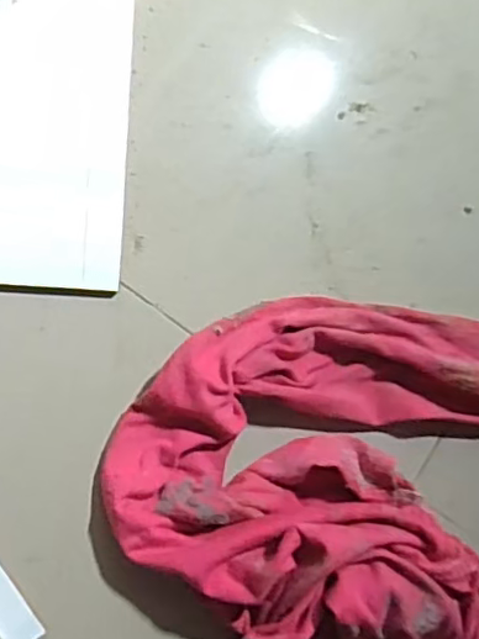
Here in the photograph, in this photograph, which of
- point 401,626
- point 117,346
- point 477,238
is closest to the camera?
point 401,626

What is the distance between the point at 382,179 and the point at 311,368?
5.57 inches

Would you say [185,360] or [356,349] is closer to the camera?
[185,360]

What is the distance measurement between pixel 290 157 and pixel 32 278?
191 millimetres

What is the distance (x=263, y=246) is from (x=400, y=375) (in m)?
0.120

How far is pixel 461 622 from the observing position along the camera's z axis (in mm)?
408

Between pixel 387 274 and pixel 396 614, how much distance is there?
0.691 feet

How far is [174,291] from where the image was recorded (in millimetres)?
447

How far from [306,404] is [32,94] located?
26.3cm

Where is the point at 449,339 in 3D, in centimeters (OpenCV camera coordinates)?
(13.6, 1.3, 48.5)

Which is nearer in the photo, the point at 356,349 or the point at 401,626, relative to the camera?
the point at 401,626

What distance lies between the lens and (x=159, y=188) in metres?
0.453

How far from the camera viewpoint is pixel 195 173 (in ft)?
1.512

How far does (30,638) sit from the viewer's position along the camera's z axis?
0.401m

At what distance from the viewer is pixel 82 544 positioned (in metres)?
0.420

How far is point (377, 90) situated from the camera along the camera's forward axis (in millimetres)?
495

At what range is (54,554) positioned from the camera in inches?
16.32

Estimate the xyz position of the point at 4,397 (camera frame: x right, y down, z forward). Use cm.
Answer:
(-14.5, 4.8, 41.4)

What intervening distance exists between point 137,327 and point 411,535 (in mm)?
197

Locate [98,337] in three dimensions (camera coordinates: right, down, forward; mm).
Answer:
(-90, 11, 431)

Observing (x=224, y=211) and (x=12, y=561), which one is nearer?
(x=12, y=561)

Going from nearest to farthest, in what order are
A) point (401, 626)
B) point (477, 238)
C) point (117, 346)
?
point (401, 626), point (117, 346), point (477, 238)

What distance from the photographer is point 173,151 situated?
45.9cm
